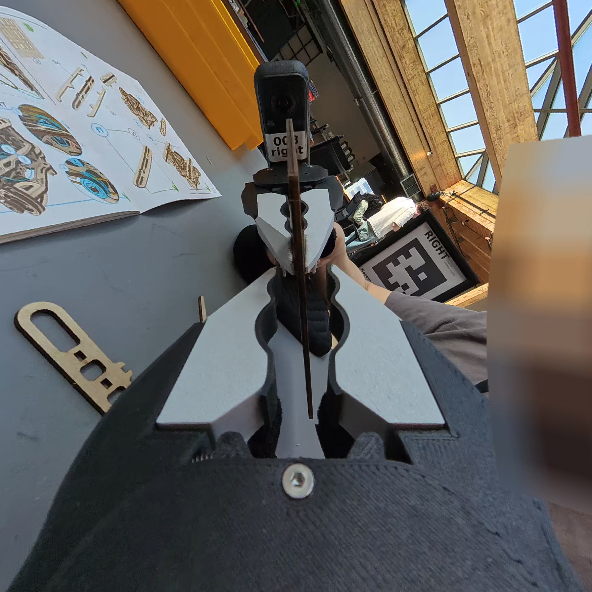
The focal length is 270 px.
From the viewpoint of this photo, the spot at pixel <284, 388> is 24.7 centimetres away.
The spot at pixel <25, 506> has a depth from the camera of 9.1 centimetres.
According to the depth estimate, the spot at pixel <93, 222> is 16.2 centimetres from the camera.
